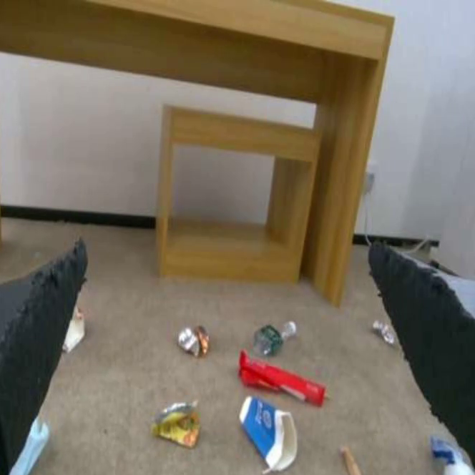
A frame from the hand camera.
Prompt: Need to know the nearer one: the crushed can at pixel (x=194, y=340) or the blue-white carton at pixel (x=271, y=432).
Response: the blue-white carton

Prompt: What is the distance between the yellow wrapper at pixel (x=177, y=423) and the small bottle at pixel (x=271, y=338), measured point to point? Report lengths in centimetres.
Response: 38.2 centimetres

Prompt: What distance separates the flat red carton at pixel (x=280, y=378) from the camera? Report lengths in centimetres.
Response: 85.0 centimetres

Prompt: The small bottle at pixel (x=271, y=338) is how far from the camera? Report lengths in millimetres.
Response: 978 millimetres

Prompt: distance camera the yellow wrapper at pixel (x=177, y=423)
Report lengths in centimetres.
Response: 70.2 centimetres

